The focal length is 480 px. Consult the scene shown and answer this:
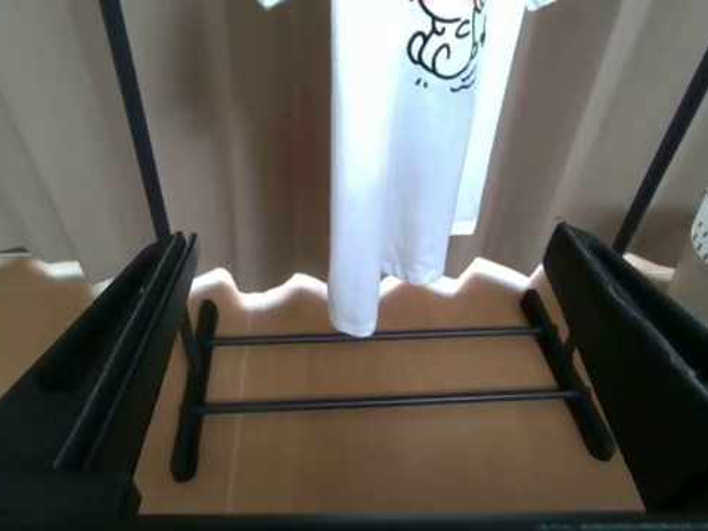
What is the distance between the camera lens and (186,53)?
2.719ft

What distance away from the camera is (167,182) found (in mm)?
992

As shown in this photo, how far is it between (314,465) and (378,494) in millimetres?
121

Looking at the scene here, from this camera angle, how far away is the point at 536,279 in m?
1.235

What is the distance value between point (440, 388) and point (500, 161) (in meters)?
0.495

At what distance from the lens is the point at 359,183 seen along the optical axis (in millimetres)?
530

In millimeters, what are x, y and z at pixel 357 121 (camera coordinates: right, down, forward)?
(4, -143, 483)

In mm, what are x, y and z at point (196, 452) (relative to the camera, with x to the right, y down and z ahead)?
(-282, 336, 863)

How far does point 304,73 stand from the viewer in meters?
0.877

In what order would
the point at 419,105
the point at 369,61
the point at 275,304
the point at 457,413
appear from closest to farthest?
the point at 369,61, the point at 419,105, the point at 457,413, the point at 275,304

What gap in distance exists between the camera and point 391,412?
0.952m

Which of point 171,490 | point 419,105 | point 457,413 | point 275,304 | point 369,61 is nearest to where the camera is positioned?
point 369,61

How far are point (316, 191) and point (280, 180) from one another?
7.9cm

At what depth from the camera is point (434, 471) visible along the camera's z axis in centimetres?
86.6

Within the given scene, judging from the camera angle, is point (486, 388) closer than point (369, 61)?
No

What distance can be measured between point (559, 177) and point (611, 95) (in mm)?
177

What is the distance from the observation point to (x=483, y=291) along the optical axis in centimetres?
122.5

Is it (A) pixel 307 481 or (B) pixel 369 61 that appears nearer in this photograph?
(B) pixel 369 61

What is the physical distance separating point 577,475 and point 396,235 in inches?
21.90

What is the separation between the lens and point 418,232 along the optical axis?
2.341 feet

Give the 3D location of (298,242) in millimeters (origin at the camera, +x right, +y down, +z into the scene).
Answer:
(-129, -55, 1144)

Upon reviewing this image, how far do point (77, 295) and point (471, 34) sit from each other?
1.074m
